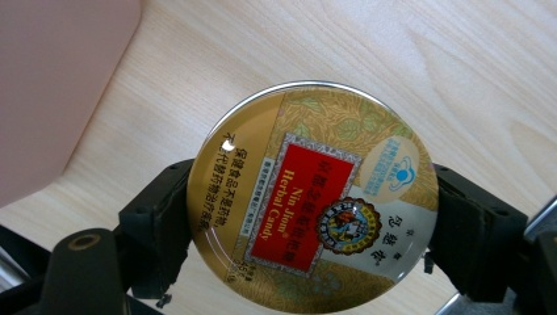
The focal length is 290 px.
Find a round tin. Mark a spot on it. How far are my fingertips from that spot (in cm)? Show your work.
Where the fingertips would meet: at (300, 173), depth: about 11.2 cm
Round tin: at (311, 184), depth: about 6.9 cm
Forward = object depth - fingertip depth = 6.9 - 11.2 = -4.3 cm
Right of the fingertips: about -0.1 cm
Down from the fingertips: about 0.0 cm
Straight-line distance = sqrt(forward^2 + right^2 + down^2) = sqrt((-4.3)^2 + (-0.1)^2 + 0.0^2) = 4.3 cm
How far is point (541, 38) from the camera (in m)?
0.164
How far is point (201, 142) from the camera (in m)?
0.183
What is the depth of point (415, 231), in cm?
7.2
